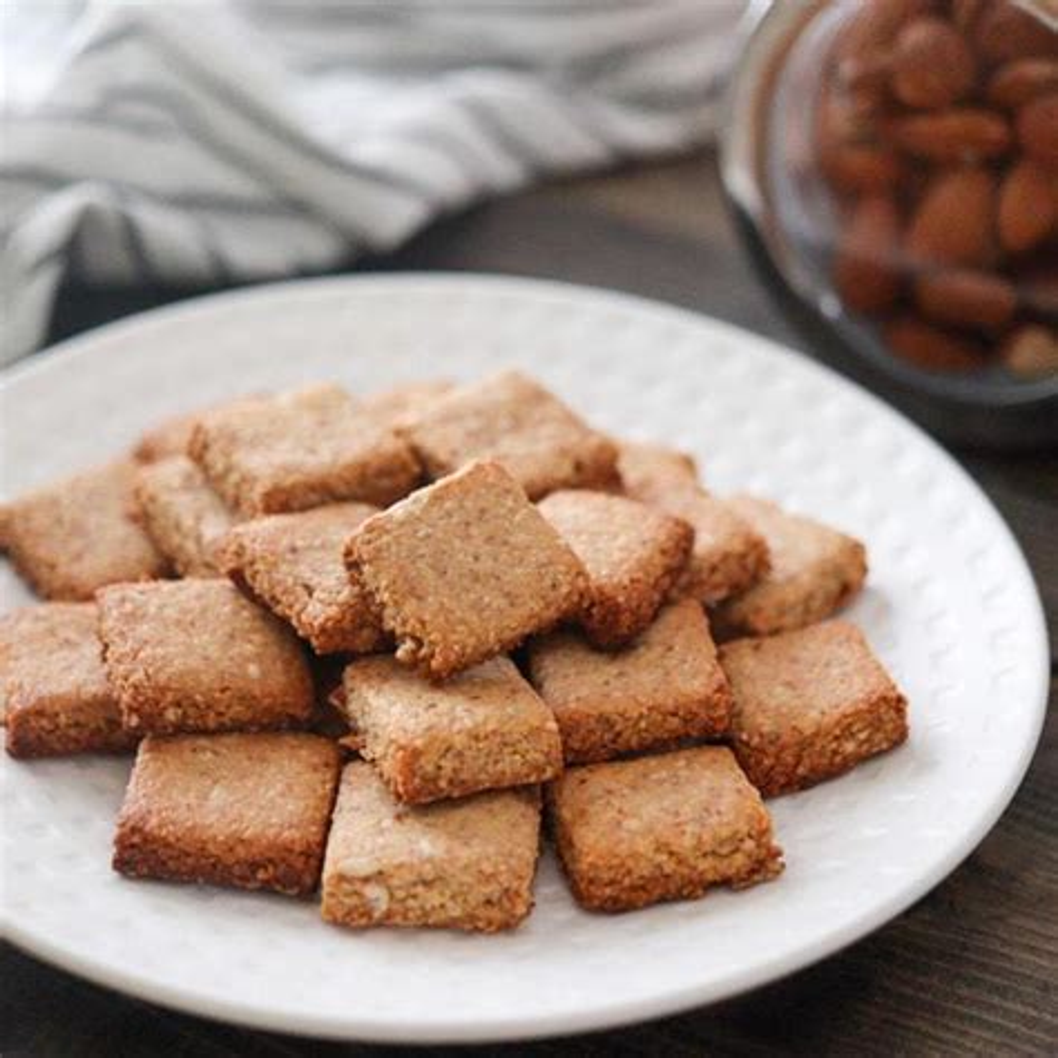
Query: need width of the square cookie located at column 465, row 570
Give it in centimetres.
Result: Maybe 3.6 centimetres.
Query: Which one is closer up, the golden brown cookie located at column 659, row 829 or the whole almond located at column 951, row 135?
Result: the golden brown cookie
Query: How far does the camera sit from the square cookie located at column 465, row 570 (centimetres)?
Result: It's about 42.4 centimetres away.
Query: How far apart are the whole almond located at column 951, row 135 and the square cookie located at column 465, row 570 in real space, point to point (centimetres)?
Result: Just about 14.8 centimetres.
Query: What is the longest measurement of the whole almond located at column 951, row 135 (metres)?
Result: Probably 0.023 metres.
